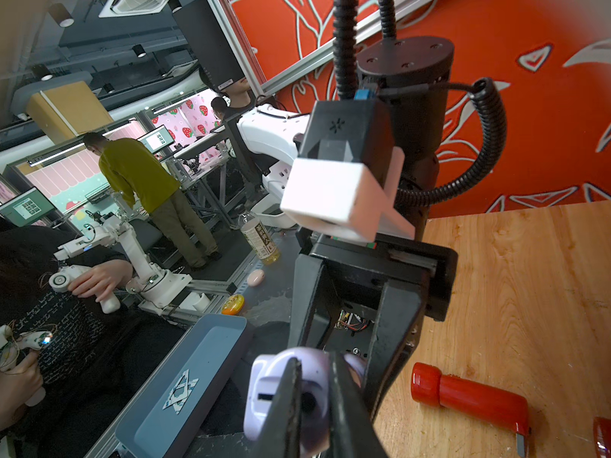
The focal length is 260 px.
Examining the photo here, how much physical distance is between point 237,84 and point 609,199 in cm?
95.3

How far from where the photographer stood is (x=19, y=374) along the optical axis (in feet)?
2.176

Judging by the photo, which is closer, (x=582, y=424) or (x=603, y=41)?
(x=582, y=424)

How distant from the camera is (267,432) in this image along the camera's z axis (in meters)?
0.064

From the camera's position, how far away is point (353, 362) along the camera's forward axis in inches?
5.03

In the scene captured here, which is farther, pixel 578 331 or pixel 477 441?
pixel 578 331

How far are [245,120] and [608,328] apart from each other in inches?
21.61

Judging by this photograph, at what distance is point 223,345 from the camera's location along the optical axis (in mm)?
618

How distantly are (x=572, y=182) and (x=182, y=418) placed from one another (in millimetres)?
893

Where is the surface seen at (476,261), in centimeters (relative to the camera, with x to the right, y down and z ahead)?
(32.6, 5.7, 47.5)

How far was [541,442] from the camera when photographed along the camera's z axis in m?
0.272

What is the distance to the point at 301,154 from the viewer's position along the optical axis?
104 millimetres

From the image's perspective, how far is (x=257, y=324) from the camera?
2.047ft

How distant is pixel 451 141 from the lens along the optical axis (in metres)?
0.551

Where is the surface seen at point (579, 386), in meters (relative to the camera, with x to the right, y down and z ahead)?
(0.317, 0.170, 0.288)

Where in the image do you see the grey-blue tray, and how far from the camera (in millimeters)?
[213,329], 685 millimeters

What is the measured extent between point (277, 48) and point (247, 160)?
13.43 inches

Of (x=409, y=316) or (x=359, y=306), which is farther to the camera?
(x=359, y=306)
